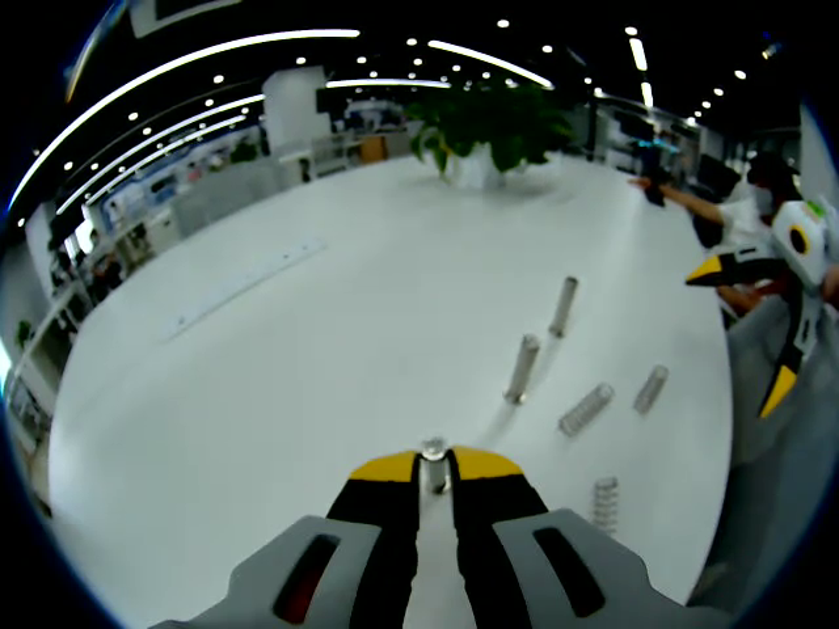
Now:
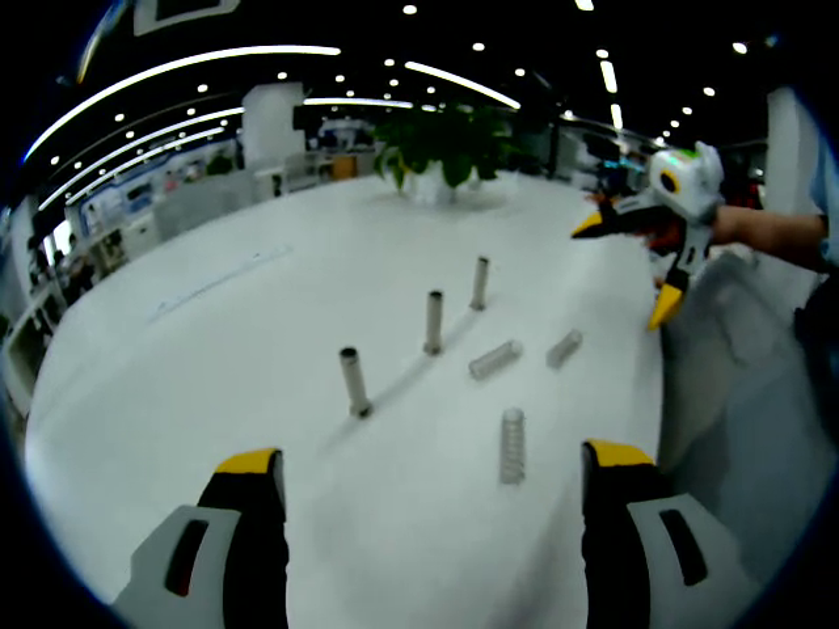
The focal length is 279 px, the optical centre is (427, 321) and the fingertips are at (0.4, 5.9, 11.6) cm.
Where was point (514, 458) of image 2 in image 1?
[605, 530]
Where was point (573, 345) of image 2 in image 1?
[659, 383]
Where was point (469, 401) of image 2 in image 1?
[561, 462]
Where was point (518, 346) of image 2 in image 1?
[608, 391]
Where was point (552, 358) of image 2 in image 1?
[640, 401]
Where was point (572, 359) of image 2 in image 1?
[658, 400]
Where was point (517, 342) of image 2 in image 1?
[606, 386]
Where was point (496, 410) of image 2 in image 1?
[589, 474]
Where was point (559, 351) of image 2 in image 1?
[646, 393]
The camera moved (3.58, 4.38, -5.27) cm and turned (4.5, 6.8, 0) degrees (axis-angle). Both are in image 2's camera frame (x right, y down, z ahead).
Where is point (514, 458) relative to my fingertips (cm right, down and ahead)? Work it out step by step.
Match in image 1: (605, 530)
Lens distortion: too large to triangulate
Estimated depth ≈ 16.1 cm
Right of the camera ≈ 5.7 cm
Down from the camera ≈ 9.0 cm
Offset = (right, down, depth) − fingertips = (5.7, 9.0, 16.1) − (0.4, 5.9, 11.6) = (5.3, 3.1, 4.5) cm
Between the fingers? no
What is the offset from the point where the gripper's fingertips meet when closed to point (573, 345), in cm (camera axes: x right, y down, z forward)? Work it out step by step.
Match in image 1: (659, 383)
Lens distortion: too large to triangulate
Estimated depth ≈ 24.0 cm
Right of the camera ≈ 13.9 cm
Down from the camera ≈ 2.3 cm
Offset = (right, down, depth) − fingertips = (13.9, 2.3, 24.0) − (0.4, 5.9, 11.6) = (13.5, -3.6, 12.4) cm
Between the fingers? no
